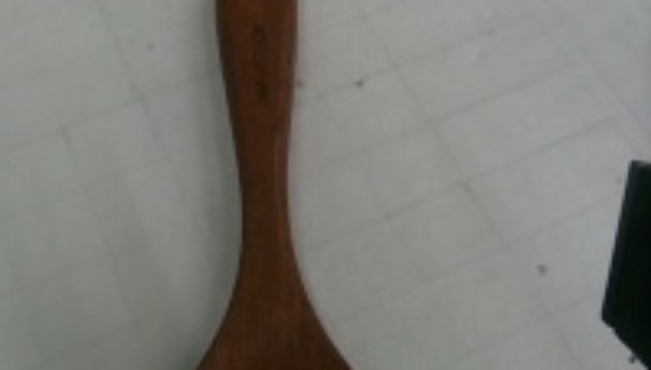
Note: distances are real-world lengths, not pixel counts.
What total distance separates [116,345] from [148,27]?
92 millimetres

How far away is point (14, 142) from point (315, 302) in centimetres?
9.3

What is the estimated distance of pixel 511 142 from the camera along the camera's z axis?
0.682ft

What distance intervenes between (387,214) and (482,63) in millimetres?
56

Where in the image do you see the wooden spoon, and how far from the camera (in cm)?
[269,312], 16.7 cm

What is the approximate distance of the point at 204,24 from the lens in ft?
0.678

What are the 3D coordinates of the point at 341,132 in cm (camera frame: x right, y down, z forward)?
(0.4, -1.5, 20.2)

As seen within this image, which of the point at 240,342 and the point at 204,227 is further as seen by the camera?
the point at 204,227

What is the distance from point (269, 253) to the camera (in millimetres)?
173

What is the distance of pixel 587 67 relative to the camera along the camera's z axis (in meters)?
0.218

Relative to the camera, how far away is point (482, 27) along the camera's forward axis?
0.219m

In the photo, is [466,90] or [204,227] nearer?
[204,227]

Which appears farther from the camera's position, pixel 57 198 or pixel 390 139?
pixel 390 139

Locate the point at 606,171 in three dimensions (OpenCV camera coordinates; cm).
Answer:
(7.5, -0.4, 20.8)

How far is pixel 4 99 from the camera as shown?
190 mm

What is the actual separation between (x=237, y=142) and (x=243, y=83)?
0.64 inches

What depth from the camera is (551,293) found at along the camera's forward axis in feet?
0.630

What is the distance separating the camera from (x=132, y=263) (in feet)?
0.586
